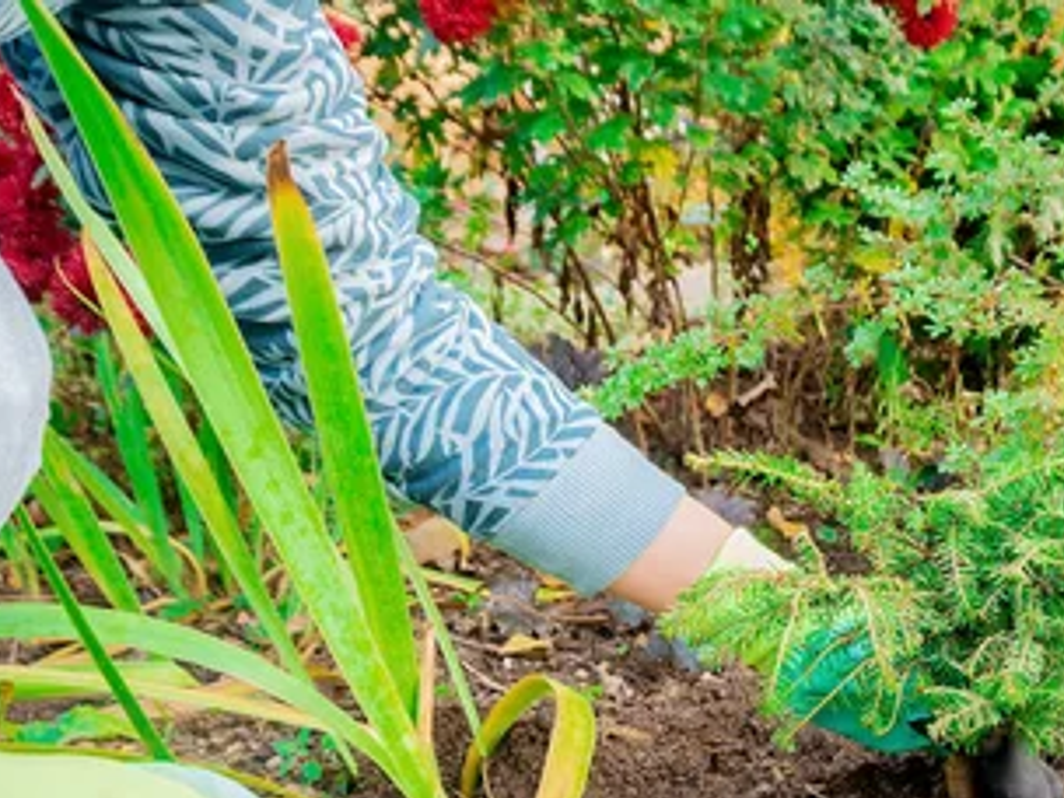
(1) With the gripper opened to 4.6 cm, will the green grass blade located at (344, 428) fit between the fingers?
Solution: Yes.
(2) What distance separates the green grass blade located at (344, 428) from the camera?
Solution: ~93.0 cm.
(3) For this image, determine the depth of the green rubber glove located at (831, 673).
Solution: ~103.5 cm.
